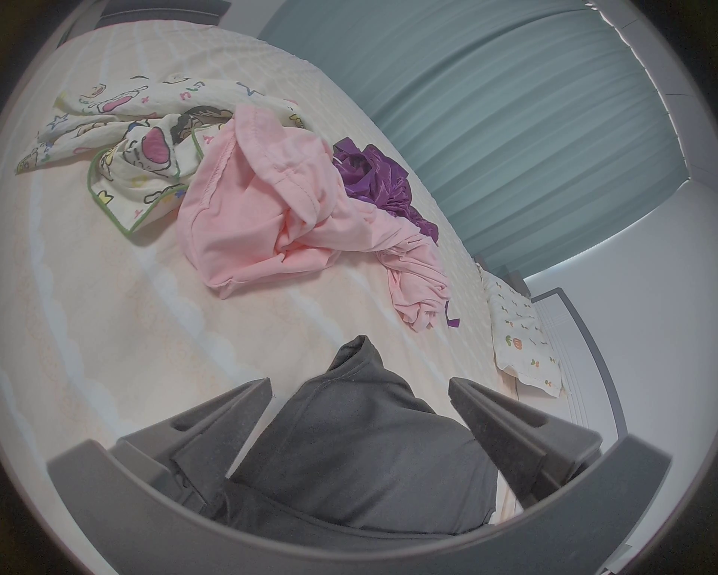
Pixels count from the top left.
pixel (209, 161)/pixel (354, 380) farther from lens = Pixel (354, 380).
pixel (292, 401) z-depth = 0.12 m.
depth of pixel (456, 241) = 0.89 m.
farther target (pixel (194, 193), pixel (383, 180)) = Pixel (383, 180).
viewer distance to pixel (221, 243) = 0.10 m.
pixel (221, 243) ↔ pixel (456, 241) distance = 0.99 m.
